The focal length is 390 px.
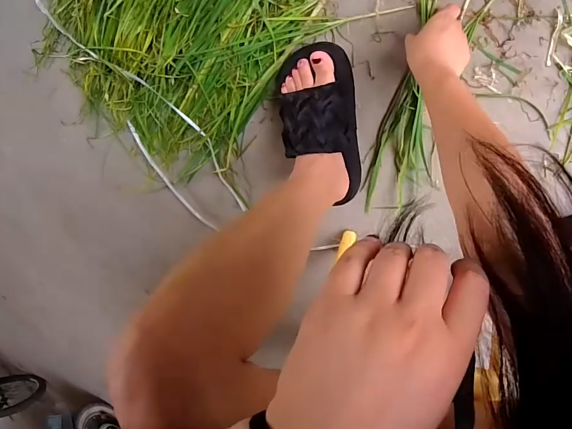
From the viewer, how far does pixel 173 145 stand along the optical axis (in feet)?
2.25

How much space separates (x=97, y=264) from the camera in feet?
3.29

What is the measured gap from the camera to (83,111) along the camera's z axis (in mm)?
713

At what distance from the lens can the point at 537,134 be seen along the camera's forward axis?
488 millimetres

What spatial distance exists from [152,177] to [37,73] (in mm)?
377

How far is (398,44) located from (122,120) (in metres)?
0.51

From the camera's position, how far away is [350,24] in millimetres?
488

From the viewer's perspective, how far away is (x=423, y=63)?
0.39m

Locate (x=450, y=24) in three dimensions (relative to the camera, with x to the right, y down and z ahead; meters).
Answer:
(0.189, -0.224, 0.391)

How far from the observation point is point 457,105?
0.33 metres

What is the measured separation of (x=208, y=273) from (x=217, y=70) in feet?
1.17

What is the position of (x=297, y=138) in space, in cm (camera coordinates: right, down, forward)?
(1.5, -10.0, 51.1)

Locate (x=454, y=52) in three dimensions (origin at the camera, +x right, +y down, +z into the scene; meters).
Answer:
(0.194, -0.190, 0.400)

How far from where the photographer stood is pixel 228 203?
71.9cm

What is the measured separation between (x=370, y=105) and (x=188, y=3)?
30.6cm

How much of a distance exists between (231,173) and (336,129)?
251mm

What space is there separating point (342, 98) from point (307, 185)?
128mm

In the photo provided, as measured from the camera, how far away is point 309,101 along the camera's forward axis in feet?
1.63
